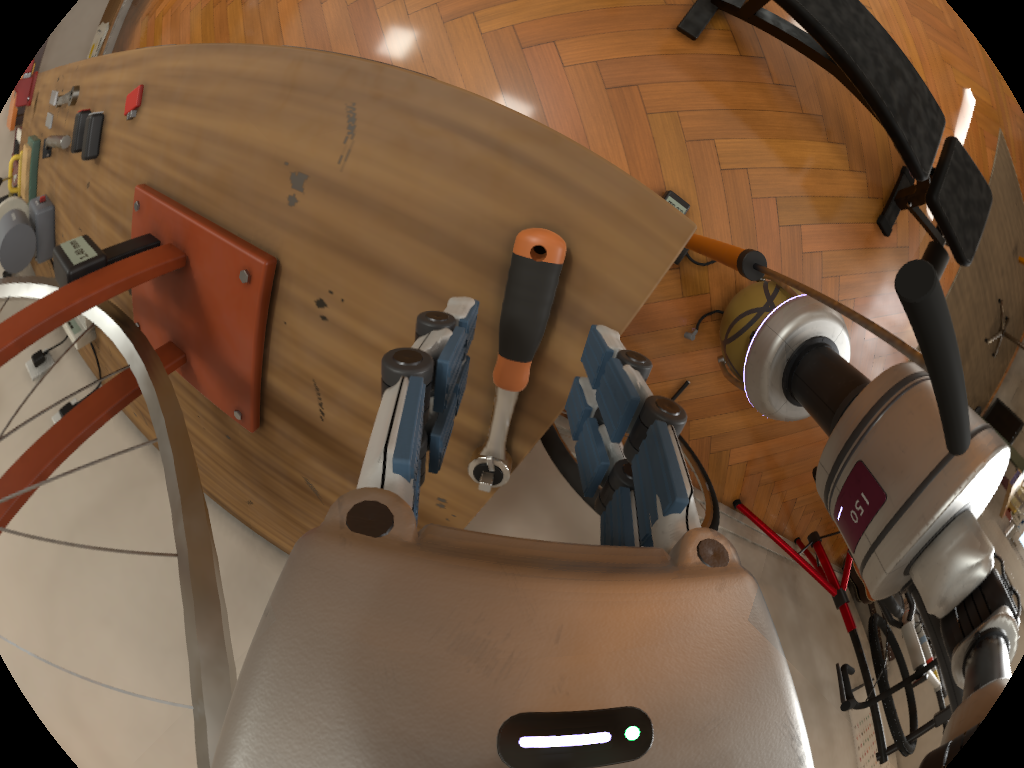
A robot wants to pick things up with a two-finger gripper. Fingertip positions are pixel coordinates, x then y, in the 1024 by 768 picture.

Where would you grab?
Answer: [[479, 366], [543, 381]]

